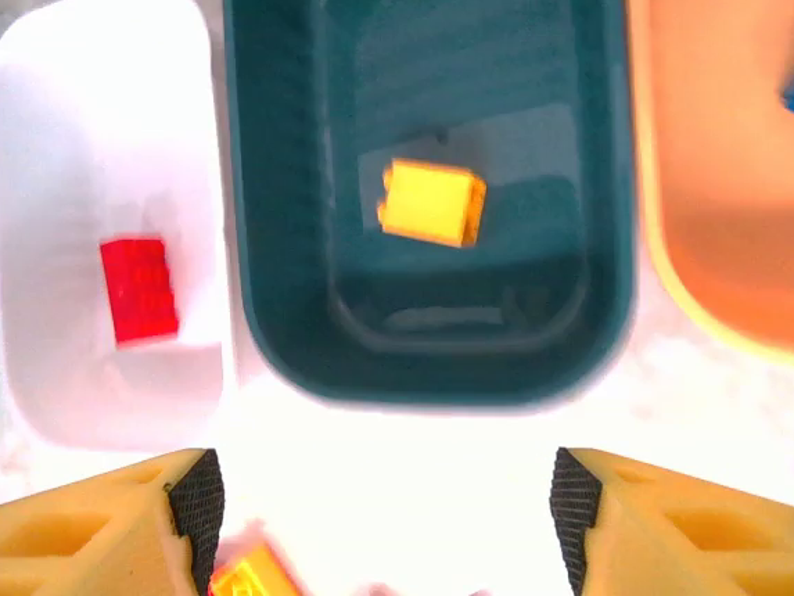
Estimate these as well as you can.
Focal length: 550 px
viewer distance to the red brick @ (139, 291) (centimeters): 32
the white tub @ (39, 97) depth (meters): 0.33
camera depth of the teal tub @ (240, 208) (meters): 0.25
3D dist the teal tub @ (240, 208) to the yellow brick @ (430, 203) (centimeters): 9
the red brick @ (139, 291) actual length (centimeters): 6
